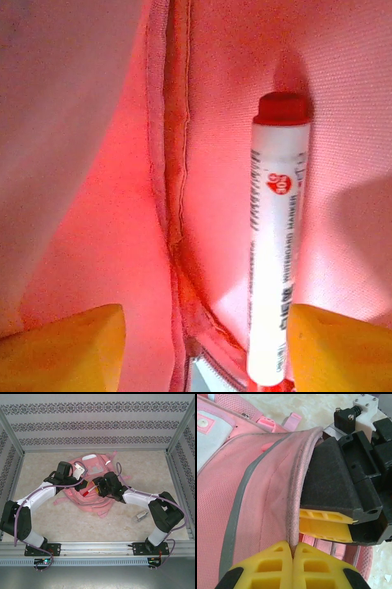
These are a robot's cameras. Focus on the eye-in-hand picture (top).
Input: Where do I need to move, side to side and up and down, to be pointing at the red cap at 282,109?
Output: right 2.0 cm, up 5.7 cm
Input: What forward advance puts the fingertips level with the red cap at 282,109?
Output: 1.6 cm
